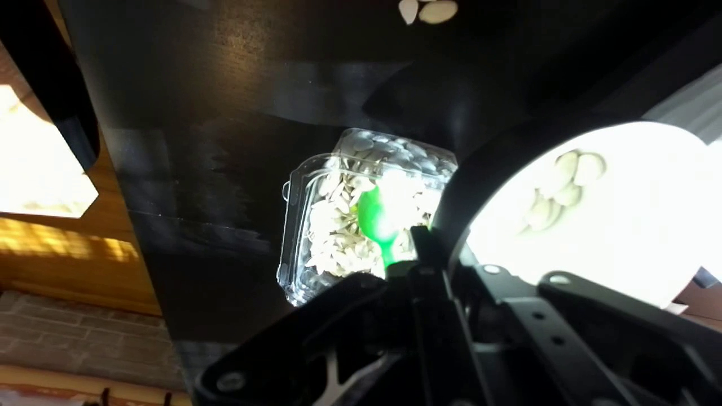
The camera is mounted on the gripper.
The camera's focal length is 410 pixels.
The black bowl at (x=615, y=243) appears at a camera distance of 18.6 cm.
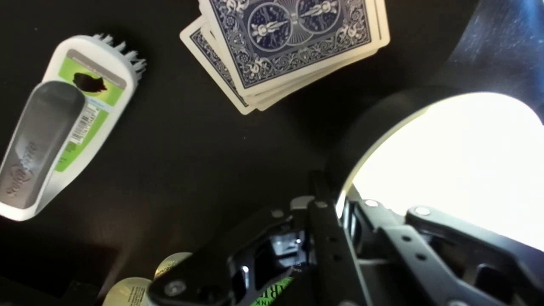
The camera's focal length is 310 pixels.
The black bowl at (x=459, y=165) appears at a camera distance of 18.7 cm.
